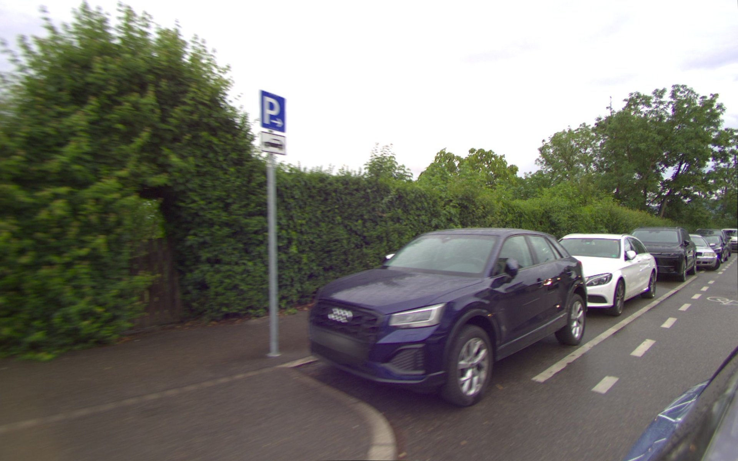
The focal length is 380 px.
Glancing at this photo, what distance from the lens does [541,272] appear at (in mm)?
4368

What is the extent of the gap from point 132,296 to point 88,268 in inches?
49.3

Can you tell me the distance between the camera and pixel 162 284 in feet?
19.3

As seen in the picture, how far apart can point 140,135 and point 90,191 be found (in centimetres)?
83

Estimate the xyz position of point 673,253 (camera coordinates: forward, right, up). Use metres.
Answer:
(11.69, 9.48, -0.81)

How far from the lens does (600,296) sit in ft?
21.8

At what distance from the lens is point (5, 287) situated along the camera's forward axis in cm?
401

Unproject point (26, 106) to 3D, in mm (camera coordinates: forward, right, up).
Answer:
(4203, -3717, 1272)

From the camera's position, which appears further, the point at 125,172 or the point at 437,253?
the point at 437,253

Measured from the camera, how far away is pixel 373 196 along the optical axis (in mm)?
7910

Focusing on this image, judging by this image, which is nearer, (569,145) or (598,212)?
(598,212)

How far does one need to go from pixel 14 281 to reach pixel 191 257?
1979mm

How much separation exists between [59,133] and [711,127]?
44147 millimetres

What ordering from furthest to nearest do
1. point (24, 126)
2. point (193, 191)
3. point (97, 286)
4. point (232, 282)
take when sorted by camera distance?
point (232, 282), point (193, 191), point (97, 286), point (24, 126)

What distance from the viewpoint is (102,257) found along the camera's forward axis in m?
4.55

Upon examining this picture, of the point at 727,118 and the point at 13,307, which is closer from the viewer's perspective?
the point at 13,307

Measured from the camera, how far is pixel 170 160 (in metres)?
4.89

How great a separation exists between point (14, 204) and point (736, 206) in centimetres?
5986

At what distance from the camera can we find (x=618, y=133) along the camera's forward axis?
34.5 meters

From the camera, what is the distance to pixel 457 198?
10.0 metres

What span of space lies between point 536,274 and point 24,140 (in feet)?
18.8

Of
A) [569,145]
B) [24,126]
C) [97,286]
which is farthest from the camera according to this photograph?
[569,145]

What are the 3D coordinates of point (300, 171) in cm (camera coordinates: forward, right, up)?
(679, -114, 93)
